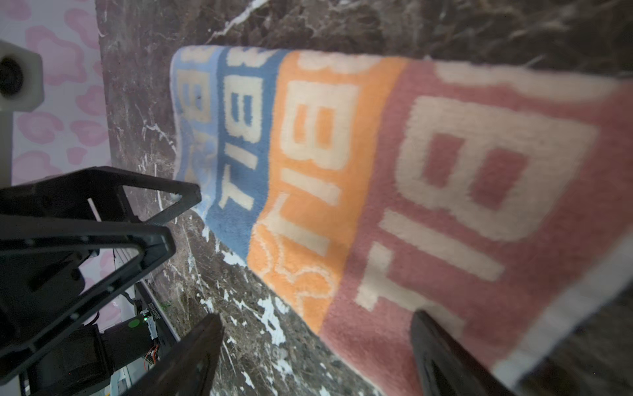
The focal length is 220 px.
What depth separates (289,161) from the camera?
4.82 inches

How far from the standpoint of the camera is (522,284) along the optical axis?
73mm

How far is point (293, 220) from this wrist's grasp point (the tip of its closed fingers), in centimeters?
5.1

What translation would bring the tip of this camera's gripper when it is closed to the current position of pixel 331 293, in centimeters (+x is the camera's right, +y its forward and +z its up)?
(0.9, 2.3, 0.3)

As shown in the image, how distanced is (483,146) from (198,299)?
31.1 cm

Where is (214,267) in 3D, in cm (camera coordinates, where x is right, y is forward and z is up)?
(-10.6, 23.4, -6.8)

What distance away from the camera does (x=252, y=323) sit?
0.201 metres

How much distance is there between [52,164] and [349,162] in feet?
2.210

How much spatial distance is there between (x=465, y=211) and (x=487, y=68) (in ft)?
0.146

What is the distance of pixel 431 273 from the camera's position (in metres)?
0.087

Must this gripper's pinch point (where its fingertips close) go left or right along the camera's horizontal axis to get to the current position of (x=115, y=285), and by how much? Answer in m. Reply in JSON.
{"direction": "left", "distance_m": 0.096}

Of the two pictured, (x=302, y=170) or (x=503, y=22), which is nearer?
(x=503, y=22)

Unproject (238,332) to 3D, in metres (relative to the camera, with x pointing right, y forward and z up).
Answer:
(-0.076, 0.220, -0.124)

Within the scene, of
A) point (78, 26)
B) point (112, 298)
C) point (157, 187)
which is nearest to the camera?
point (112, 298)

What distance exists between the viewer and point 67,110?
0.454 meters

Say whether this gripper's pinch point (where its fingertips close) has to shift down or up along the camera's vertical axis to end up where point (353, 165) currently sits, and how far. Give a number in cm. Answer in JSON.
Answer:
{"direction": "up", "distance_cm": 6.4}

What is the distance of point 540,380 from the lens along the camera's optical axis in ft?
0.266

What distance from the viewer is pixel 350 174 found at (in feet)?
0.330

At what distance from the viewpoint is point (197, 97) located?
0.555ft

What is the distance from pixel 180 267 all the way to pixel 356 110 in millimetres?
311

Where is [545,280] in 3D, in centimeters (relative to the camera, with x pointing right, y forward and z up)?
(7.3, 7.0, -2.4)

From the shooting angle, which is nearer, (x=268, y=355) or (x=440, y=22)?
(x=440, y=22)

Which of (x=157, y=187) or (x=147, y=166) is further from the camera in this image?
(x=147, y=166)

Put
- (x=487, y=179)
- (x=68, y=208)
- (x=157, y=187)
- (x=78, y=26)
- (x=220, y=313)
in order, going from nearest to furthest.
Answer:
(x=487, y=179), (x=68, y=208), (x=157, y=187), (x=220, y=313), (x=78, y=26)

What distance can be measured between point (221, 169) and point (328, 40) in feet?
0.368

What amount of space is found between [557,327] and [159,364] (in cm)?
12.7

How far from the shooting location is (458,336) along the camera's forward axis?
85 millimetres
